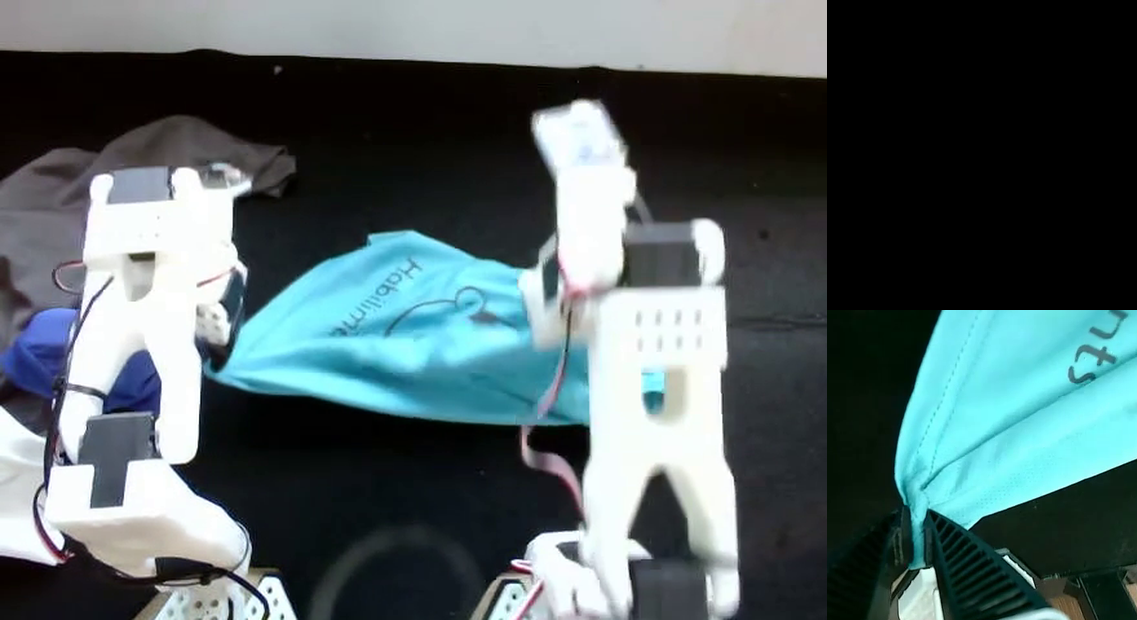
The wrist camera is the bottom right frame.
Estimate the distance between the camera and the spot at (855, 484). 200 mm, roughly.
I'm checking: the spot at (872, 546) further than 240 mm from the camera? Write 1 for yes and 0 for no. 0
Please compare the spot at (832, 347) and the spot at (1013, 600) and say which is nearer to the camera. The spot at (1013, 600) is closest.
